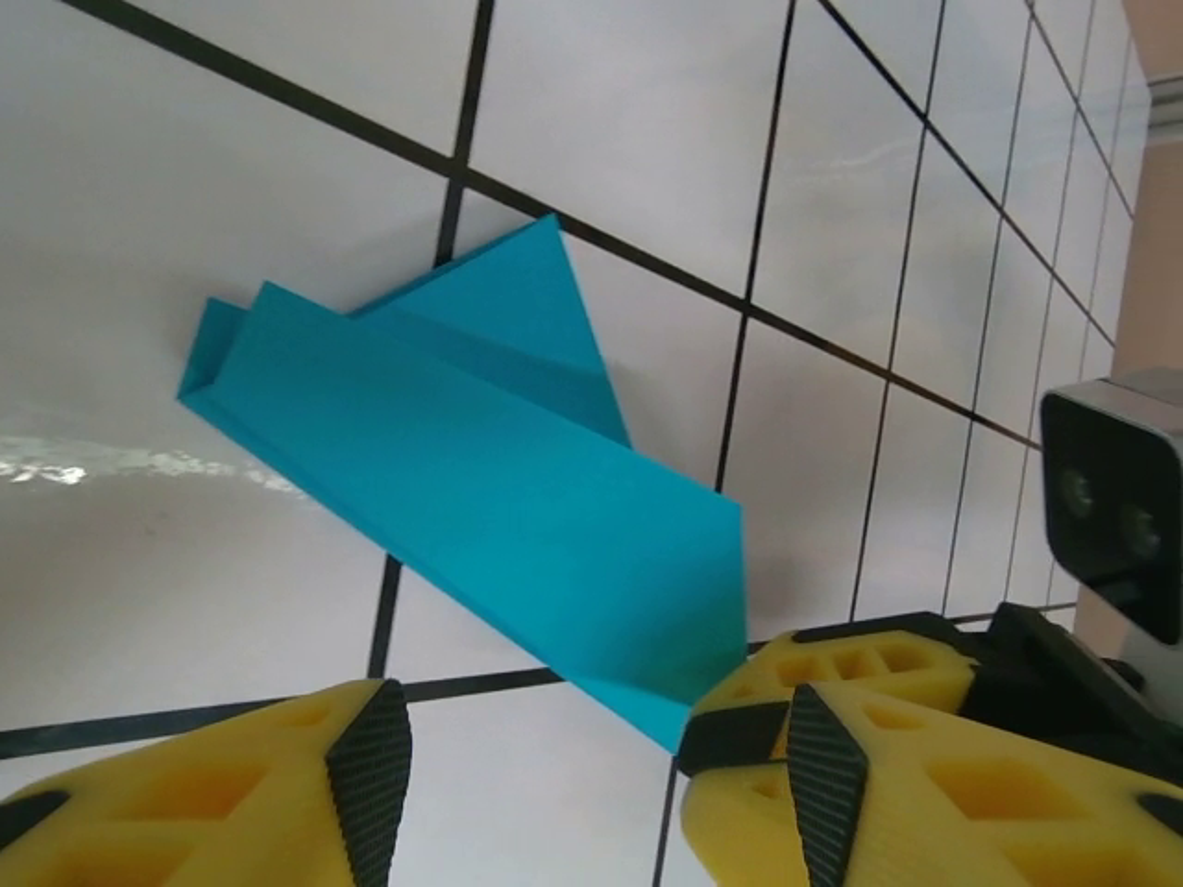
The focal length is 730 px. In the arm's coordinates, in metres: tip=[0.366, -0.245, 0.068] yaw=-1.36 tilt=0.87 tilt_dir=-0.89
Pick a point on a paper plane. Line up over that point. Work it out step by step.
Paper plane: at (483, 481)
Going straight down, the gripper lands at: (367, 610)
Offset right in the picture ≈ 0.013 m
Offset up in the picture ≈ 0.024 m
Picture right, in the arm's axes = (cos(yaw), sin(yaw)) = (cos(-1.36), sin(-1.36)) = (0.209, -0.978)
Picture up, in the arm's axes = (-sin(yaw), cos(yaw)) = (0.978, 0.209)
Move = offset right * picture right + offset up * picture up = 0.013 * (0.209, -0.978) + 0.024 * (0.978, 0.209) = (0.026, -0.008) m
New position = tip + move = (0.366, -0.245) + (0.026, -0.008) = (0.392, -0.253) m
Distance to move = sqrt(0.026^2 + (-0.008)^2) = 0.027 m
Already lined up (within 0.02 m)? 0.027 >= 0.02, so no
